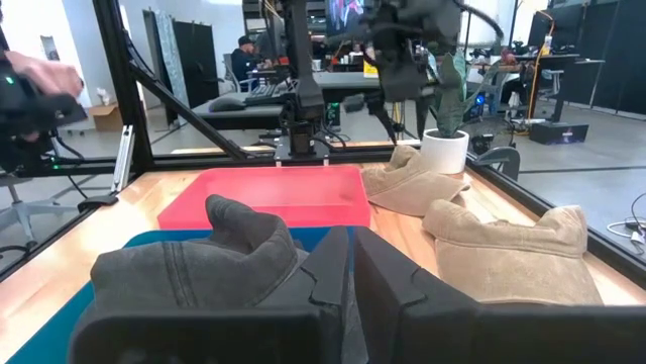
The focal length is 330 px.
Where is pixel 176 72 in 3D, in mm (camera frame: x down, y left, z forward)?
(-1709, 2227, 5015)

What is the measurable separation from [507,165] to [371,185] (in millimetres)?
324

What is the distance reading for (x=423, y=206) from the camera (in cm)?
51.0

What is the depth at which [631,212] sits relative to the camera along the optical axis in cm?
221.5

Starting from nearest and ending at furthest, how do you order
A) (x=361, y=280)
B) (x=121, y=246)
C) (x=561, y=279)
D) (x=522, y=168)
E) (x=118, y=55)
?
(x=361, y=280) < (x=561, y=279) < (x=121, y=246) < (x=118, y=55) < (x=522, y=168)

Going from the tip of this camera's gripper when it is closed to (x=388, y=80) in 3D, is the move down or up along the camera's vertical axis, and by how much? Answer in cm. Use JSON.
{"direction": "up", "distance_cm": 17.1}

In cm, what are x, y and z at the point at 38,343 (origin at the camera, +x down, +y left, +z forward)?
(11.2, 19.8, 22.8)

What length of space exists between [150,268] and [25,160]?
774 mm

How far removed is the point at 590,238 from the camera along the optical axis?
41.0 cm

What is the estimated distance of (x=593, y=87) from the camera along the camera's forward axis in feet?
13.42

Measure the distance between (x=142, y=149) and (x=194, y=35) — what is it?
5.30 m

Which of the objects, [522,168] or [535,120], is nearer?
[522,168]

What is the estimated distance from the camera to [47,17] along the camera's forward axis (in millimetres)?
4385

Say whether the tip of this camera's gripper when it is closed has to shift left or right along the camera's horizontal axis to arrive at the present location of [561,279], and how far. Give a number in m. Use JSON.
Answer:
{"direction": "right", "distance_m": 0.222}

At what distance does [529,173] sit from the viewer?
9.548ft

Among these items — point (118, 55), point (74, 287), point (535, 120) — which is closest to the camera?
point (74, 287)

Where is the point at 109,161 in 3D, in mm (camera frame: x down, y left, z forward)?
(-53, 502, 773)

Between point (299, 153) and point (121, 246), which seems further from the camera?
point (299, 153)

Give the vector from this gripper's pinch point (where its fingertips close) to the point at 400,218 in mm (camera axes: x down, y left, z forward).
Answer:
(36, -113, 399)

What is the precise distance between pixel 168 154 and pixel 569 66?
15.098ft

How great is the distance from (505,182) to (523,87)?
4003mm

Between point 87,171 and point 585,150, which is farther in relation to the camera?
point 585,150

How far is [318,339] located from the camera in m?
0.03

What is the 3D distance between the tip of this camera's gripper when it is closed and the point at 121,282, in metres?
0.16

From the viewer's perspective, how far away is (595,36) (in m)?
3.84

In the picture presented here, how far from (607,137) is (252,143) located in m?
4.60

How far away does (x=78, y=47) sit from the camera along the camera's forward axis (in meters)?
4.72
